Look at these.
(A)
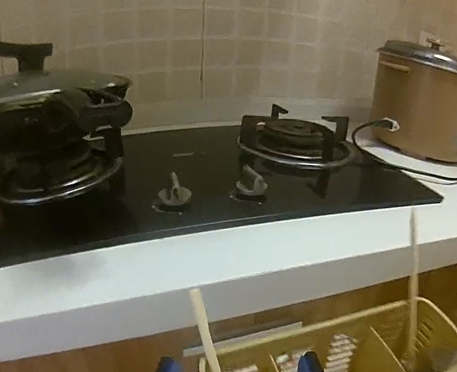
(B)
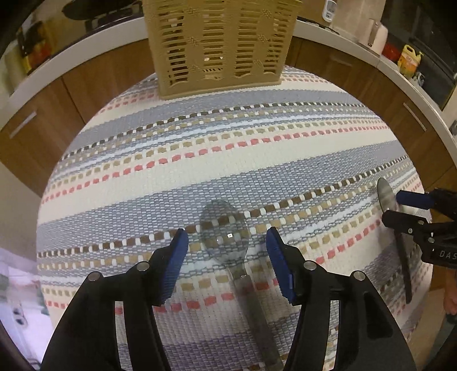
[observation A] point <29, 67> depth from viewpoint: 18.7 inches.
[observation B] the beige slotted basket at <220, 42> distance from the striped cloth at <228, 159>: 5.5 inches.
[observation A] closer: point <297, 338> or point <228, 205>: Point <297, 338>.
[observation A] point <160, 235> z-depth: 15.5 inches.
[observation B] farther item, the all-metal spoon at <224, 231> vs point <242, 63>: Point <242, 63>.
